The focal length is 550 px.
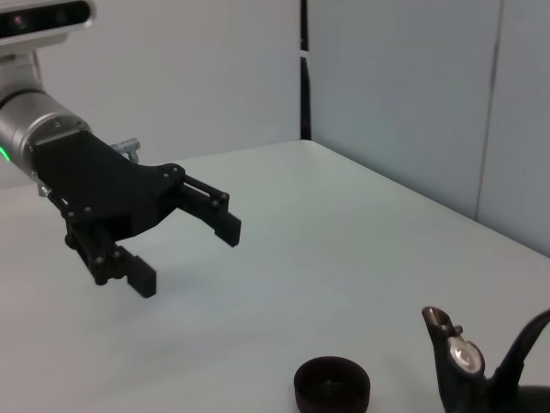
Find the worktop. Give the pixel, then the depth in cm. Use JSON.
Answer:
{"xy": [256, 294], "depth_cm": 52.3}

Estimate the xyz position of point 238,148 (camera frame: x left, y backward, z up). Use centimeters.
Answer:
(6.1, -92.6, 9.7)

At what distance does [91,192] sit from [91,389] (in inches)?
6.08

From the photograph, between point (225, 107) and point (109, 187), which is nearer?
point (109, 187)

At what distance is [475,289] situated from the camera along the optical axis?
0.527m

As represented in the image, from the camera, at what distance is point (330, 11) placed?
848 millimetres

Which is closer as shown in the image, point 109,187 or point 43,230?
point 109,187

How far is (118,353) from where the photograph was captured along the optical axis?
44.7 centimetres

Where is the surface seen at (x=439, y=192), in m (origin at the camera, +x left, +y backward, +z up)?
(-0.214, -0.723, 0.018)

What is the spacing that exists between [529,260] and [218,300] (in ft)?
1.064

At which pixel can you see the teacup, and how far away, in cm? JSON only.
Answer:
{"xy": [332, 390], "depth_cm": 39.2}

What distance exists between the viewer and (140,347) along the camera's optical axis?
454 mm

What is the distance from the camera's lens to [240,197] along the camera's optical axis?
0.738m

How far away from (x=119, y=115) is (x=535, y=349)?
24.46 inches

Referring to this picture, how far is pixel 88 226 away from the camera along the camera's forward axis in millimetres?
345

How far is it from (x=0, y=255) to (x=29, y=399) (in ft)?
0.810

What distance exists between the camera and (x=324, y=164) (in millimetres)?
857

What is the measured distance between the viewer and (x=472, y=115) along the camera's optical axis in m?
0.646
